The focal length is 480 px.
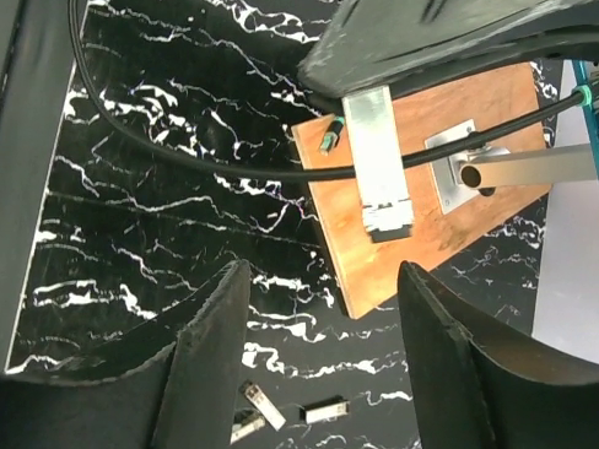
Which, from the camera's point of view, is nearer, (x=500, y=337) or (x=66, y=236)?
(x=500, y=337)

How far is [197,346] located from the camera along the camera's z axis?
3.56 inches

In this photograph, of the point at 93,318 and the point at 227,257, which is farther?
the point at 227,257

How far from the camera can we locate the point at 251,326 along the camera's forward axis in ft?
1.576

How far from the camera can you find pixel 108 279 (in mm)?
408

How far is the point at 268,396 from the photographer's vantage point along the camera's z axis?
494 millimetres

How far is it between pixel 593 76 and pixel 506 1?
19.6 cm

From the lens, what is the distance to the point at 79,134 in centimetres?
39.2

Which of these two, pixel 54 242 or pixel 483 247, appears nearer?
pixel 54 242

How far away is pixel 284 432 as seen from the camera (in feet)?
1.658

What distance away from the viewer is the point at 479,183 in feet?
1.784

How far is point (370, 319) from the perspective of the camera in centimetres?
56.3

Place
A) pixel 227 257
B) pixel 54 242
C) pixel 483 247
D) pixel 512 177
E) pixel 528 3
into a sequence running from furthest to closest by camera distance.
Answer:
pixel 483 247 > pixel 512 177 > pixel 227 257 > pixel 54 242 > pixel 528 3

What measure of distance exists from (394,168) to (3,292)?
0.346m

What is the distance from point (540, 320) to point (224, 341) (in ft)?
2.492

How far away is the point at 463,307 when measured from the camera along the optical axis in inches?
4.09

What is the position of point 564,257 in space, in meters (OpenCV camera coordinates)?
(0.413, 0.051, 0.725)

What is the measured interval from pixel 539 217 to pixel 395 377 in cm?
36.9

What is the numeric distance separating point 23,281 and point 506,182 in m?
0.463

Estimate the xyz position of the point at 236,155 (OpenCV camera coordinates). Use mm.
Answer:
(-60, -67, 465)

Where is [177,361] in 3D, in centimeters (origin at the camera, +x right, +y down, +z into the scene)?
(-2.0, 2.3, 8.1)

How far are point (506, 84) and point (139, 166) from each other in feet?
1.739

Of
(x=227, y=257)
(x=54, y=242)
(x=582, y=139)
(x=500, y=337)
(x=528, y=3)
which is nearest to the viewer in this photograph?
(x=500, y=337)
